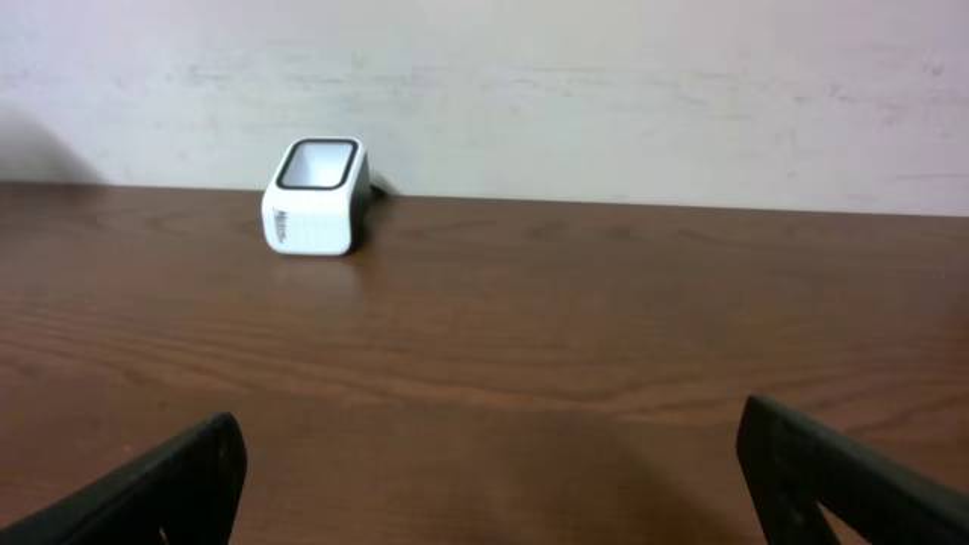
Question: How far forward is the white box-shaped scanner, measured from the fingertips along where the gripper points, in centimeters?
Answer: 38.7 cm

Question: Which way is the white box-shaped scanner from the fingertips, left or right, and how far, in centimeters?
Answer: left by 15.8 cm

